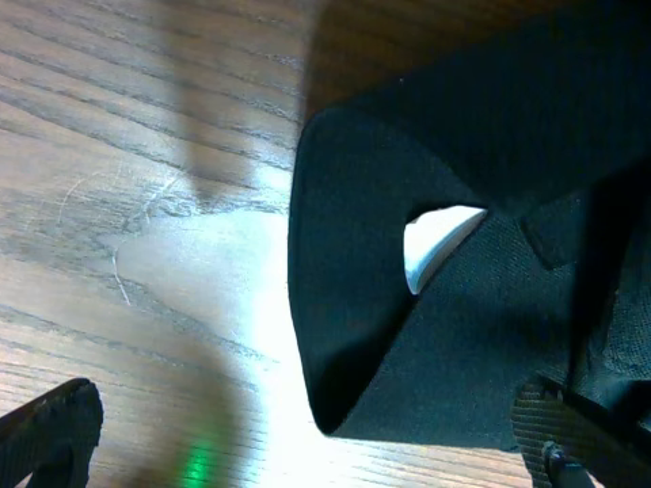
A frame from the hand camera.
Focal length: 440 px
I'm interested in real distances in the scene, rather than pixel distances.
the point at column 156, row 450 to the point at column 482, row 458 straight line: 15.1 cm.
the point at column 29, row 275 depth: 15.3 cm.
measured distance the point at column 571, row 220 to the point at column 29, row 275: 18.3 cm.
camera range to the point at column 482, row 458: 20.6 cm.
